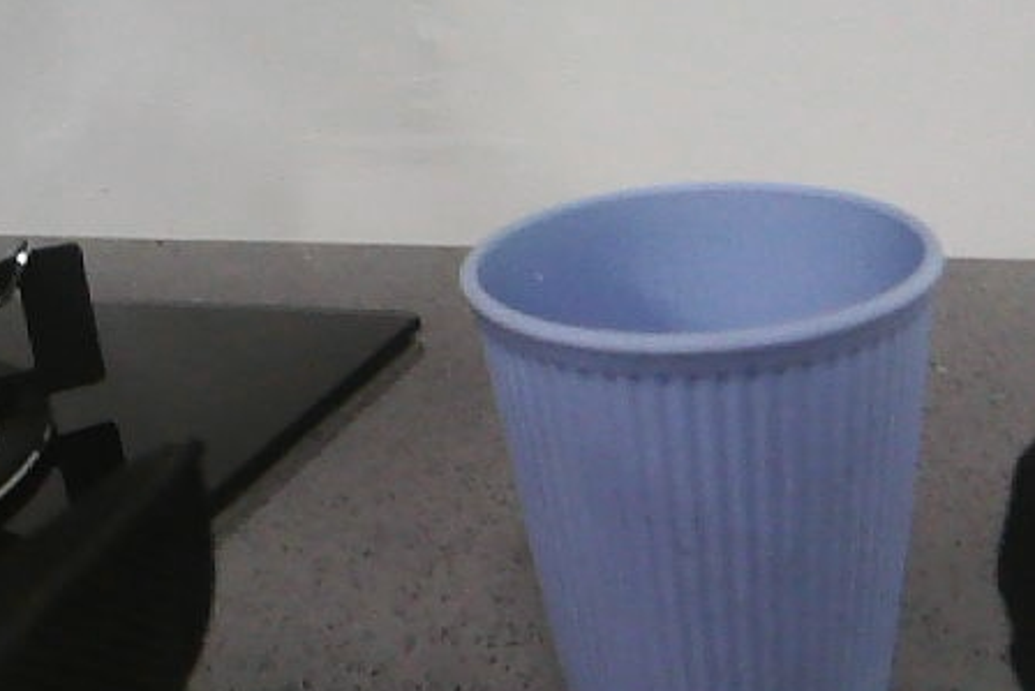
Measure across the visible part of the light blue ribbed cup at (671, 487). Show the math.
True span ≈ 6.7 cm
Endpoints: (518, 487), (913, 487)
Span in the image = 913 − 518 = 395 px
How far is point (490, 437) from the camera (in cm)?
37.5
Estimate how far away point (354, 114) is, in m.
0.561
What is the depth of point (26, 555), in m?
0.082
